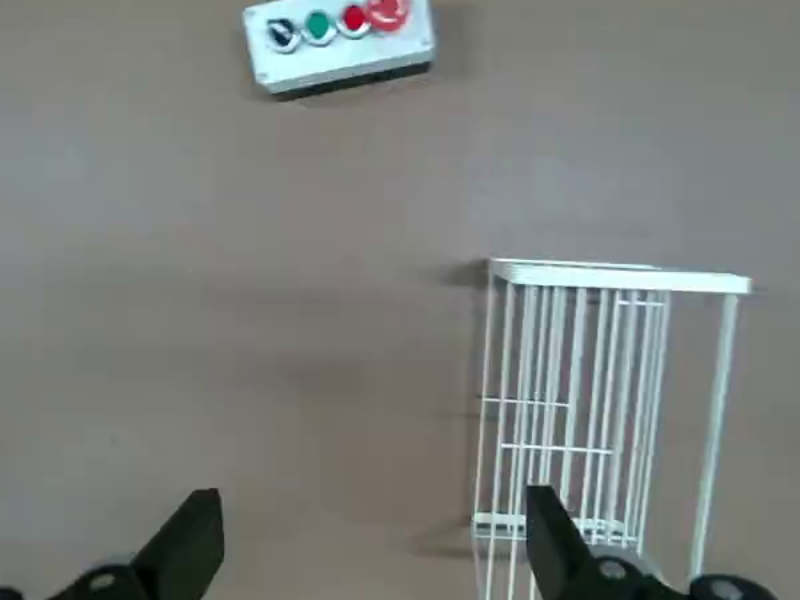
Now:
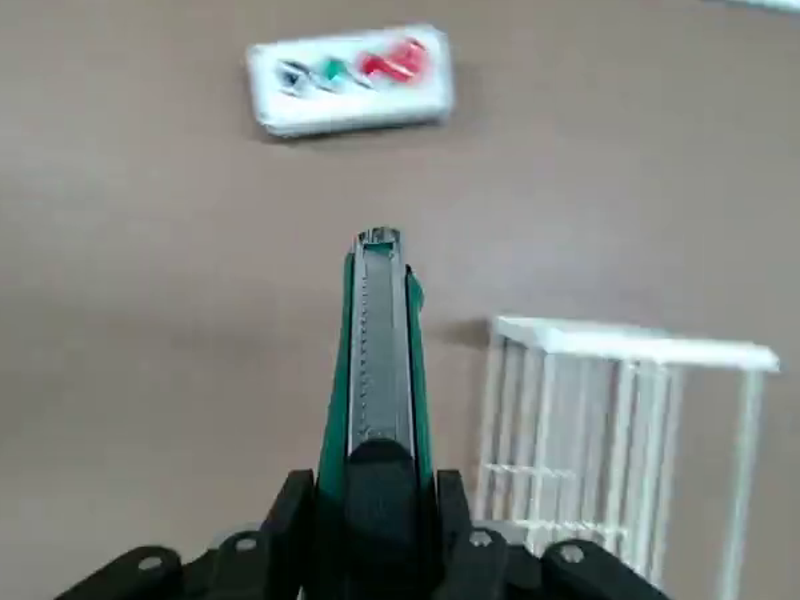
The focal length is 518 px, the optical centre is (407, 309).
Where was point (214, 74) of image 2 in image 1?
[215, 37]
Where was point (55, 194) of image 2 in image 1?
[83, 162]
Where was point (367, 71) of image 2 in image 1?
[352, 22]
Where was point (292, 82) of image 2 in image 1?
[284, 40]
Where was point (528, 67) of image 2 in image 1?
[518, 5]
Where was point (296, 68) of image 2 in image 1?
[287, 27]
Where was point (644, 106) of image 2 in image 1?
[640, 36]
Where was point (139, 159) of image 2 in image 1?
[154, 125]
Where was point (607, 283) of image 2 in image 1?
[603, 220]
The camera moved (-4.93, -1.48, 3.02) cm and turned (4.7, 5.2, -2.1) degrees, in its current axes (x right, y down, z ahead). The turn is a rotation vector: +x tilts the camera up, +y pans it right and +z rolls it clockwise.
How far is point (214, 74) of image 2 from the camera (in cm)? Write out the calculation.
Match in image 1: (215, 37)
Lens distortion: small
Corrected for the turn = (215, 37) rotated by (-4.7, -5.2, 2.1) degrees = (178, 73)
Parallax in x = 178 - 214 = -36 px
Pixels from centre = 178 - 407 = -229 px
Depth = (focal length · move right - pixels from centre · move ahead) / parallax = (518 · (-4.93) - (-229) · 3.02) / (-36) = (-2553.74 - (-691.58)) / (-36) = -1862.16 / (-36) = 51.7 cm
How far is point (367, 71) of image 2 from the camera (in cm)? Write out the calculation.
Match in image 1: (352, 22)
Lens distortion: small
Corrected for the turn = (352, 22) rotated by (-4.7, -5.2, 2.1) degrees = (317, 69)
Parallax in x = 317 - 367 = -50 px
Pixels from centre = 317 - 407 = -90 px
Depth = (focal length · move right - pixels from centre · move ahead) / parallax = (518 · (-4.93) - (-90) · 3.02) / (-50) = (-2553.74 - (-271.8)) / (-50) = -2281.94 / (-50) = 45.6 cm
